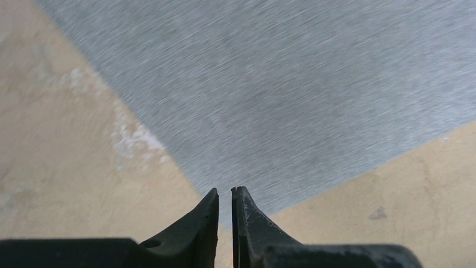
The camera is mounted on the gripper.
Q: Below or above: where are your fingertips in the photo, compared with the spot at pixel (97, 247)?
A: Above.
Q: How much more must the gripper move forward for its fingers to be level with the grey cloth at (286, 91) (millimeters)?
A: 63 mm.
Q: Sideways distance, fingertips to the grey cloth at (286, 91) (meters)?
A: 0.037 m to the right.
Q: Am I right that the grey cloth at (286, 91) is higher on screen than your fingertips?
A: Yes.
